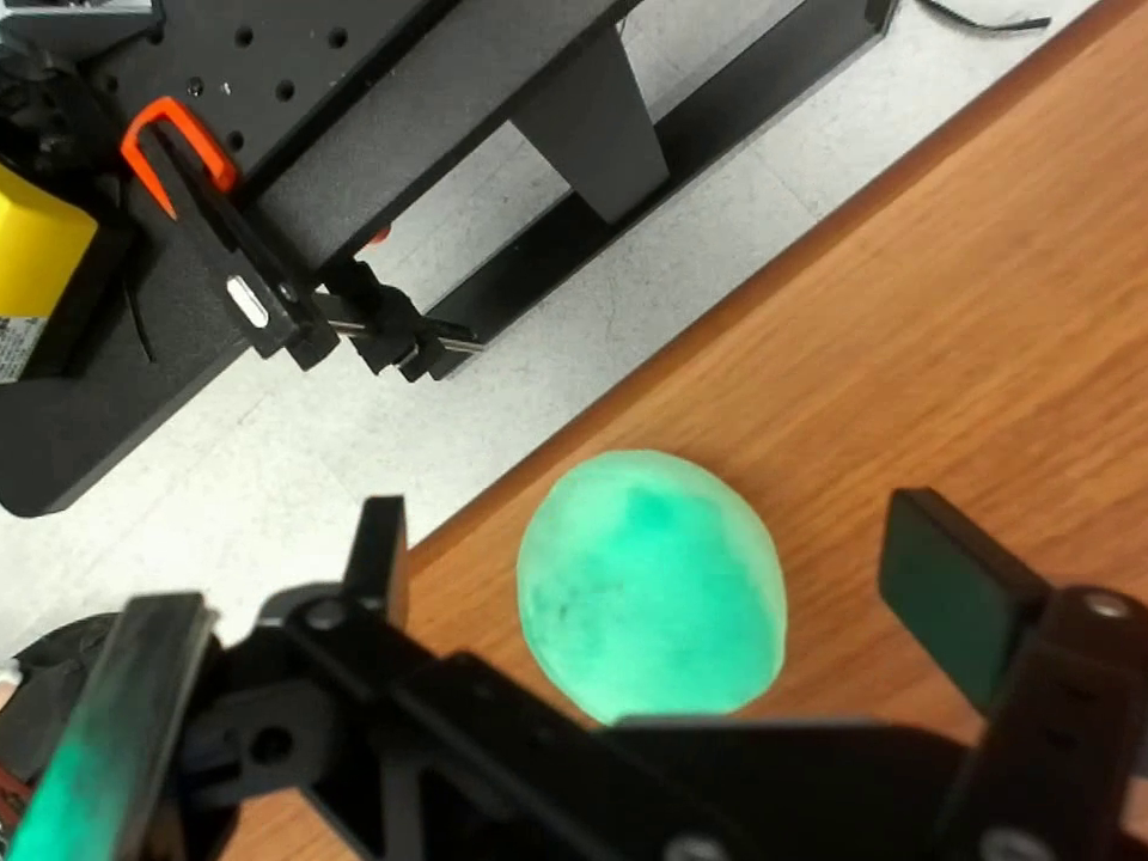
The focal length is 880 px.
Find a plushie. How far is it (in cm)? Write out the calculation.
Pixel: (652, 585)
Edges: (516, 596), (782, 572)
Size in the image = √((782 − 516)² + (596 − 572)²) = 267 px
Actual size ≈ 6.9 cm
Depth = focal length × actual size ÷ size in the image = 880 × 6.9 ÷ 267 = 22.7 cm
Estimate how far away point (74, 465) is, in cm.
36.7
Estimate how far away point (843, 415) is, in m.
0.235
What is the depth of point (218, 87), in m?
0.317
